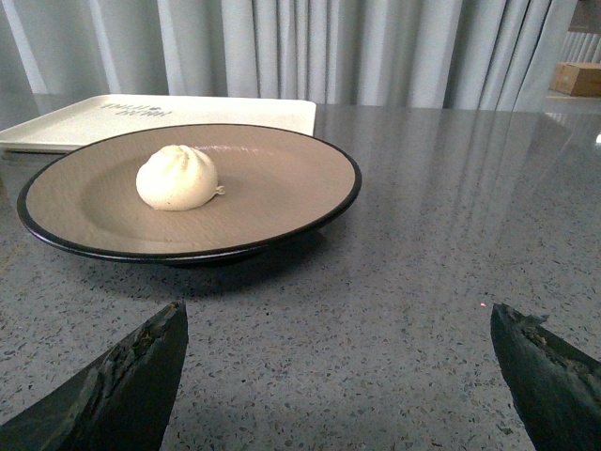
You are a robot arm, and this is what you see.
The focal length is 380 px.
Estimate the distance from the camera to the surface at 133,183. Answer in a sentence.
I'd say 28.8 cm.
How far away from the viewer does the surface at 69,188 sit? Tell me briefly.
Looks like 24.4 cm.
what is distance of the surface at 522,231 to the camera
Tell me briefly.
Looks like 29.4 cm.
